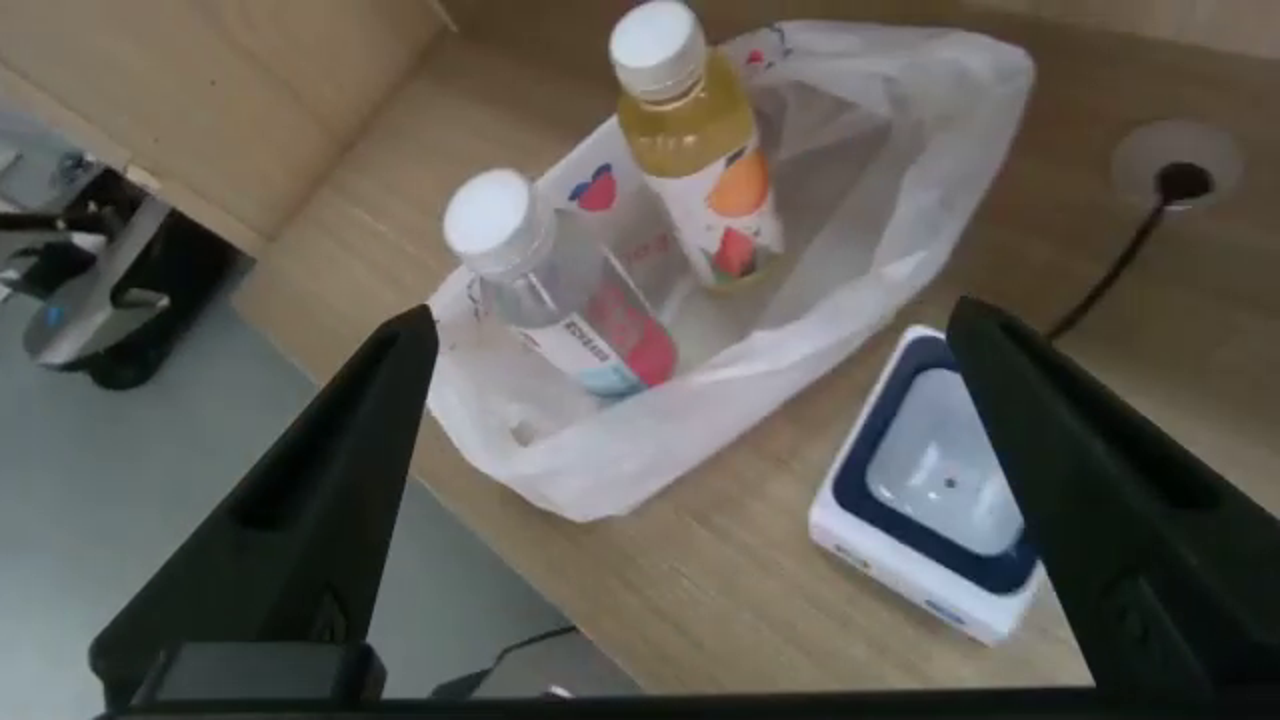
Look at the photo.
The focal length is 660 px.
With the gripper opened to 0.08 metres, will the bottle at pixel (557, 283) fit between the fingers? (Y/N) Y
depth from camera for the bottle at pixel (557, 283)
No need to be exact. 10 inches
